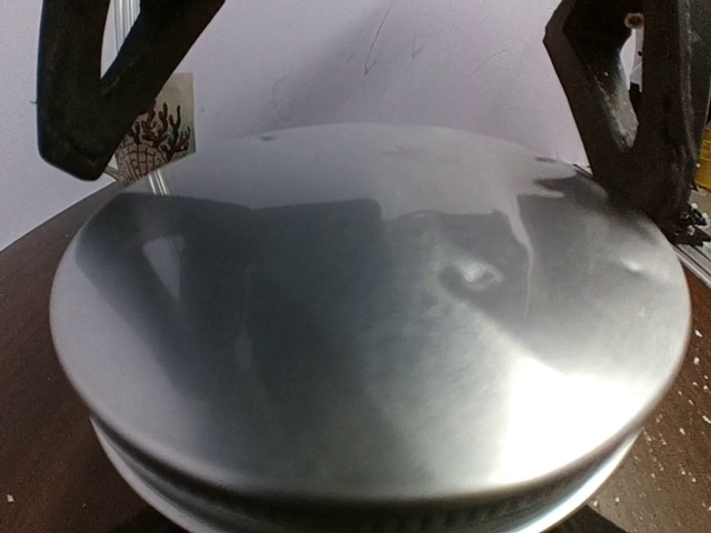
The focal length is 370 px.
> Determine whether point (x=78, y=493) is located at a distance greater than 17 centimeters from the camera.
no
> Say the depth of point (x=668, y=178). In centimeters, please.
4.7 centimeters or so.
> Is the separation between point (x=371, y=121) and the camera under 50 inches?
yes
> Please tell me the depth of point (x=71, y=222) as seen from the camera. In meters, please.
Roughly 0.342 meters.
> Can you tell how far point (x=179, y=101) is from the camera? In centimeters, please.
About 28.2 centimeters.
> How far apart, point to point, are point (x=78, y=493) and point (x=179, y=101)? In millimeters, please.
Somewhere around 309 millimeters.
